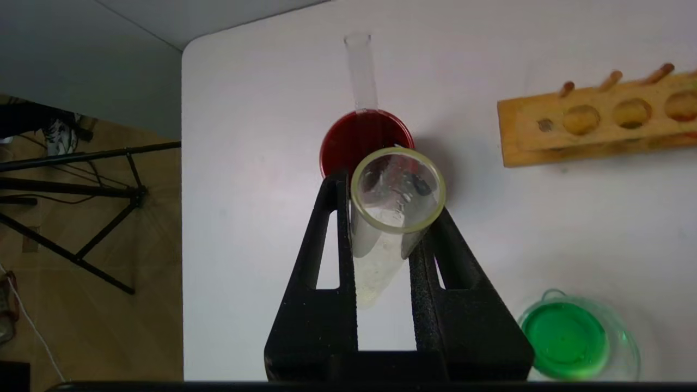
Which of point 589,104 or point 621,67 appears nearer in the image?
point 589,104

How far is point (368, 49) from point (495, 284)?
0.247 metres

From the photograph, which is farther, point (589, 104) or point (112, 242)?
point (112, 242)

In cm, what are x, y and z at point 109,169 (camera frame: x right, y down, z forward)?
(-106.6, -11.0, 157.7)

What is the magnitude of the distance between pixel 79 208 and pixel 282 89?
1712mm

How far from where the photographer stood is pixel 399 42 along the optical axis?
0.391m

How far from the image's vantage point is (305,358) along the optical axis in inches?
2.71

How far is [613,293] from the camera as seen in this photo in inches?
12.04

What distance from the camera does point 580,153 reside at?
31.8 cm

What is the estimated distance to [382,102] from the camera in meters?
0.390

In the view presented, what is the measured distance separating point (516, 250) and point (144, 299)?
1.568 meters

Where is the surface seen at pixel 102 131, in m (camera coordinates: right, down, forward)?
(-1.146, -0.292, 1.646)

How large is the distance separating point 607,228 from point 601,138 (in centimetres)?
11.1

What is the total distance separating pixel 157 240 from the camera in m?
1.482

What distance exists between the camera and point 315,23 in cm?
42.8

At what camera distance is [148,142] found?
5.090ft

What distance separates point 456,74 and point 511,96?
60 mm

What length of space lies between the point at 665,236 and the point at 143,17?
1.958 feet

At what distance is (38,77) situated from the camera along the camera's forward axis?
1.921ft

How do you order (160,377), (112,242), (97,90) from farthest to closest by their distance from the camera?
(112,242) → (160,377) → (97,90)

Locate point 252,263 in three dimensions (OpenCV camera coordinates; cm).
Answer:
(-11.1, 8.5, 42.4)

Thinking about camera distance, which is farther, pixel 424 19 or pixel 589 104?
pixel 424 19

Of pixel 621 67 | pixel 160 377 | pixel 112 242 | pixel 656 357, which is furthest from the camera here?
pixel 112 242
